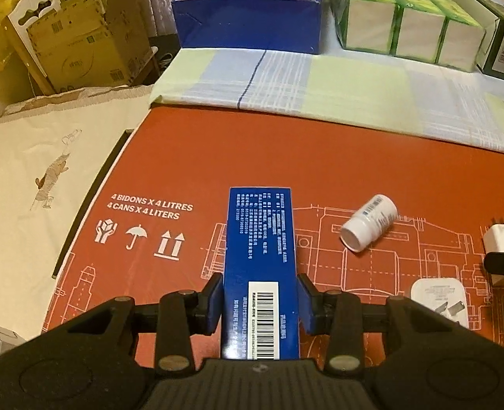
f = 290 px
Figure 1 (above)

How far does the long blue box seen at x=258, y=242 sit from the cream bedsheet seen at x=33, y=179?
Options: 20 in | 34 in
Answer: 34 in
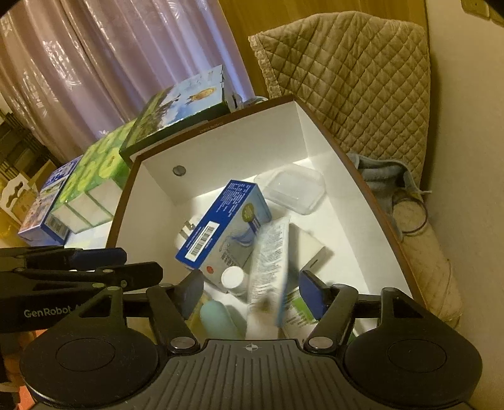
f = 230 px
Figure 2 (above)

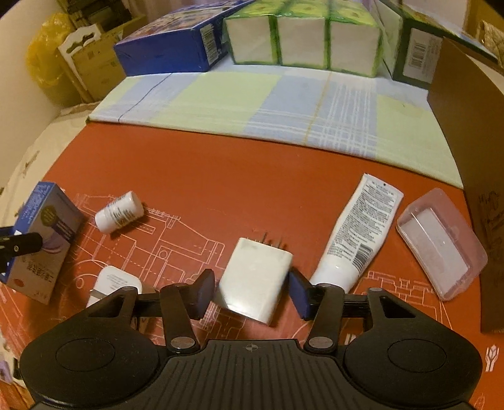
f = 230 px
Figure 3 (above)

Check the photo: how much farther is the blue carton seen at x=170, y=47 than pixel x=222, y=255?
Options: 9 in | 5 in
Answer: 5 in
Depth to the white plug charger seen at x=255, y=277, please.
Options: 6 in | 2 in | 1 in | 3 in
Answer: 6 in
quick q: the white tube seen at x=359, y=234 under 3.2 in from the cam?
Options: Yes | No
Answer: No
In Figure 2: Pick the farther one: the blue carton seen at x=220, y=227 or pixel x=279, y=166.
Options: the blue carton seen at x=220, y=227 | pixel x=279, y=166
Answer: pixel x=279, y=166
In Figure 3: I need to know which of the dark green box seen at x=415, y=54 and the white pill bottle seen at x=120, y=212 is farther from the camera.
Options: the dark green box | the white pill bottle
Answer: the dark green box
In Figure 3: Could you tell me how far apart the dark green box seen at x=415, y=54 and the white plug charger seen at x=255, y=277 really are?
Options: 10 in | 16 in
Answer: 16 in
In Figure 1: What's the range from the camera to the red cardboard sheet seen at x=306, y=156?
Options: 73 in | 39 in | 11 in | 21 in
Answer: 11 in
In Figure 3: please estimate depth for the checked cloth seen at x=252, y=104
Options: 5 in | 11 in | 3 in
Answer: 11 in
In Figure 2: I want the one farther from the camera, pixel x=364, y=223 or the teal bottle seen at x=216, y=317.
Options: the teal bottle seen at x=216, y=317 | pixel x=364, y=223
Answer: the teal bottle seen at x=216, y=317
